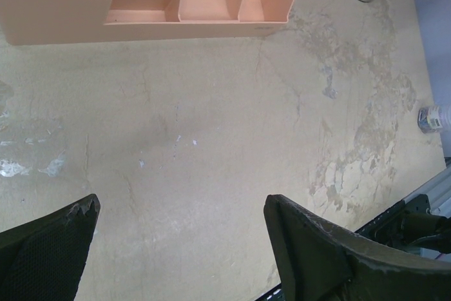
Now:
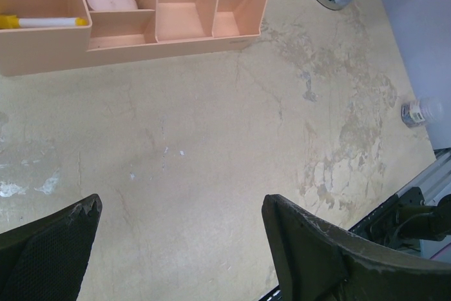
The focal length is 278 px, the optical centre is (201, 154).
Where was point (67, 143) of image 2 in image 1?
[76, 123]
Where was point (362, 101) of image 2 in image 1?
[381, 102]
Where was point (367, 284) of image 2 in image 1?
on the gripper
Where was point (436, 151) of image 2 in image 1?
[447, 158]
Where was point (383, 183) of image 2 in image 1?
[391, 188]
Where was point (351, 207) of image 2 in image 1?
[358, 210]
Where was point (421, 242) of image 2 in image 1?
[421, 250]
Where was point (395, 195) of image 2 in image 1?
[402, 201]
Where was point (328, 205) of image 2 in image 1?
[336, 206]
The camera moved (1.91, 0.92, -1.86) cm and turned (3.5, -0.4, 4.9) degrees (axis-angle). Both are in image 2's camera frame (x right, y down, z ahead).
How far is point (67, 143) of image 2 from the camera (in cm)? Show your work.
In image 1: (76, 123)
Lens distortion: small
Corrected for the turn = (76, 123) rotated by (-3.5, 0.4, -4.9) degrees = (77, 151)
Disparity in x = 77 - 67 = 10 px
Pixels from centre = 77 - 201 = -124 px
Depth = (focal length * move right - pixels from centre * move ahead) / disparity = (278 * 1.91 - (-124) * (-1.86)) / 10 = (530.98 - 230.64) / 10 = 300.34 / 10 = 30.0 cm
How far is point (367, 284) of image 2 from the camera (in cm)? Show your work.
In image 1: it moves with the camera, so can't triangulate
Depth: about 6.7 cm
